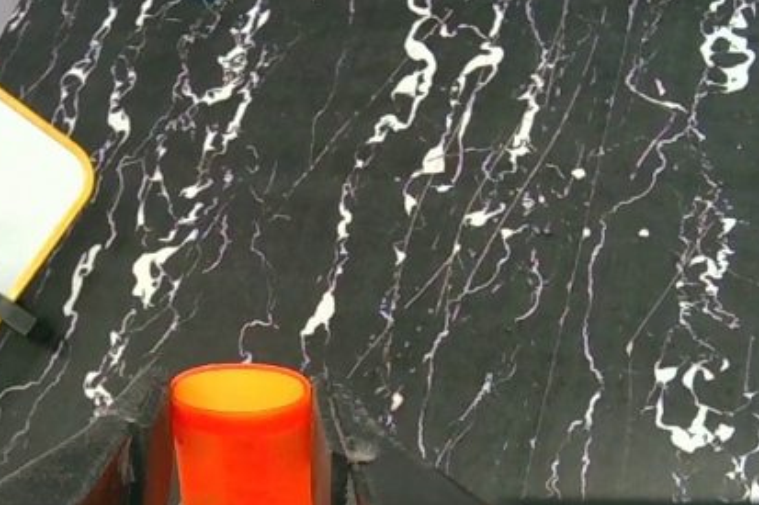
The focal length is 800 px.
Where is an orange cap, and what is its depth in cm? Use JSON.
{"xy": [239, 403], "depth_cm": 14.2}
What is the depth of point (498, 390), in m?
0.383
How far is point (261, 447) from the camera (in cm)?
14.3
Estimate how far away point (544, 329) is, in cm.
38.7
